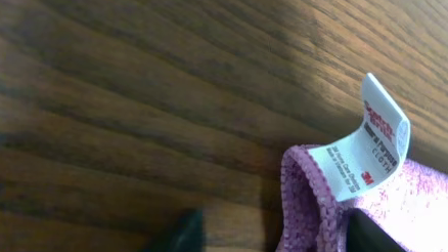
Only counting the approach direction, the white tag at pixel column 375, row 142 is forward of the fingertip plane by 1.8 cm.
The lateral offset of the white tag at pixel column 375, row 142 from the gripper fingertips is 3.4 cm to the right.
